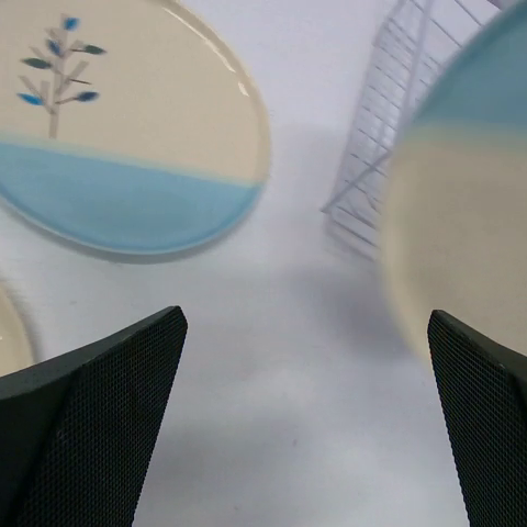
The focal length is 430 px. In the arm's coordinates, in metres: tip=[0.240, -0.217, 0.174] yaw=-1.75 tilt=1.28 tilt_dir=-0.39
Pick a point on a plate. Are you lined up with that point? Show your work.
Plate: pixel (121, 129)
Spot straight below the gripper: (168, 360)
Offset right in the image ≈ -0.054 m
Offset up in the image ≈ 0.150 m
Image right, in the arm's axes = (cos(yaw), sin(yaw)) = (cos(-1.75), sin(-1.75)) = (-0.178, -0.984)
Image up, in the arm's axes = (-sin(yaw), cos(yaw)) = (0.984, -0.178)
Move = offset right · image right + offset up · image up = -0.054 · (-0.178, -0.984) + 0.150 · (0.984, -0.178) = (0.157, 0.026) m
Target = tip + move = (0.240, -0.217) + (0.157, 0.026) = (0.397, -0.191) m
Distance to move = √(0.157² + 0.026²) = 0.159 m
Lined up (within 0.02 m)? 0.159 ≥ 0.02, so no
